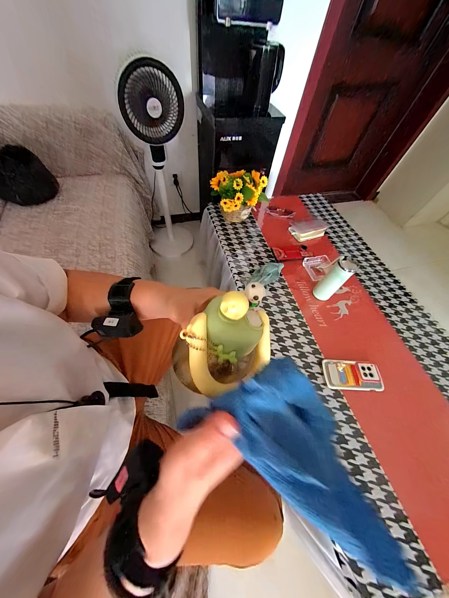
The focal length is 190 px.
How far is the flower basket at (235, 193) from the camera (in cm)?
80.9
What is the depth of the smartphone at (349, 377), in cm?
56.0
